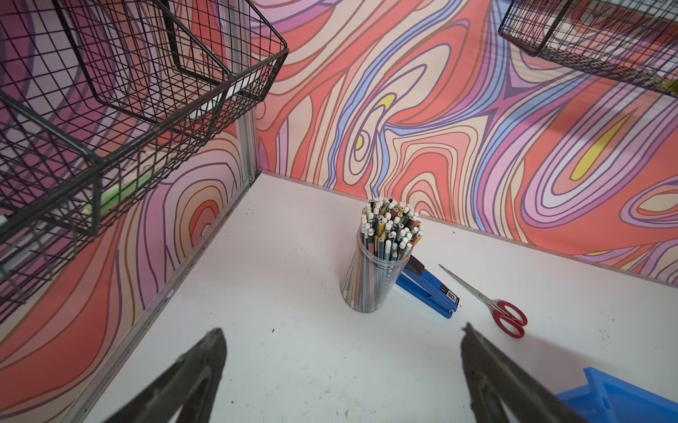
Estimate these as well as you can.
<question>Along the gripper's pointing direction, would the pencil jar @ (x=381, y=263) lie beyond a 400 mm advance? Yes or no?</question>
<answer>no</answer>
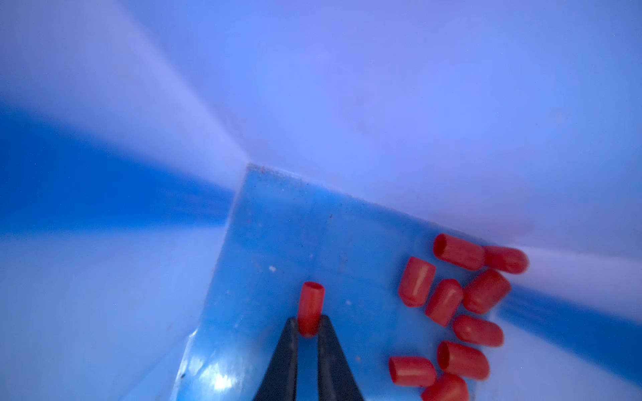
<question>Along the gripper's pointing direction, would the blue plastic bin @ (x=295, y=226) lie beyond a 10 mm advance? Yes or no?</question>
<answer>yes</answer>
